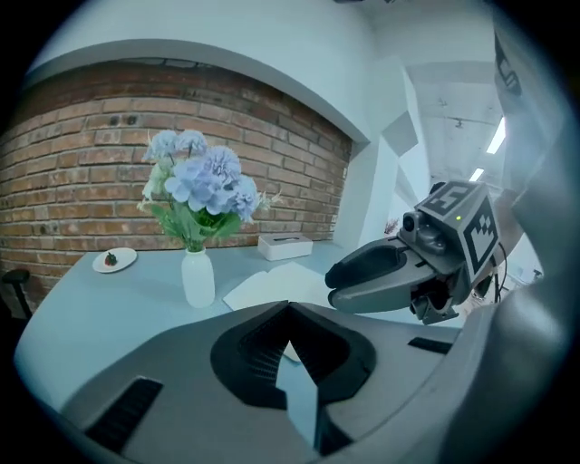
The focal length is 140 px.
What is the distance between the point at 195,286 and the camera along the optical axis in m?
0.215

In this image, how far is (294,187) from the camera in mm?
622

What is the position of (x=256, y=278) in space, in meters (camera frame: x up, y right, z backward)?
(-0.130, -0.093, -0.366)

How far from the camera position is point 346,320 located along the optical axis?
0.070 meters

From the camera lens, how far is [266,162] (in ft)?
1.682

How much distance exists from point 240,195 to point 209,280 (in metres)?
0.188

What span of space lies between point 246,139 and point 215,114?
0.141m

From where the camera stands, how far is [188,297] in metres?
0.218

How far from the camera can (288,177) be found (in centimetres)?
58.9

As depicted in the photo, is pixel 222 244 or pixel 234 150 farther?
pixel 222 244

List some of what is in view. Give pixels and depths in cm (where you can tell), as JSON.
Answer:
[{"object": "small plate", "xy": [114, 260]}, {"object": "white tissue box", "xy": [285, 246], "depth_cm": 50.6}, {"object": "notebook", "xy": [273, 284], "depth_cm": 35.9}]

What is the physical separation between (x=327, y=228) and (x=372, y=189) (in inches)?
13.95

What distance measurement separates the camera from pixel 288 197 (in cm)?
62.2

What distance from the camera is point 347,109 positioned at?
0.486 meters

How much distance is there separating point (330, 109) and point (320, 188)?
39.2 centimetres

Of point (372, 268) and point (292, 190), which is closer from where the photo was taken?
point (372, 268)

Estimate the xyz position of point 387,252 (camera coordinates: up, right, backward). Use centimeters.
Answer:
(-2.5, 12.1, -14.9)
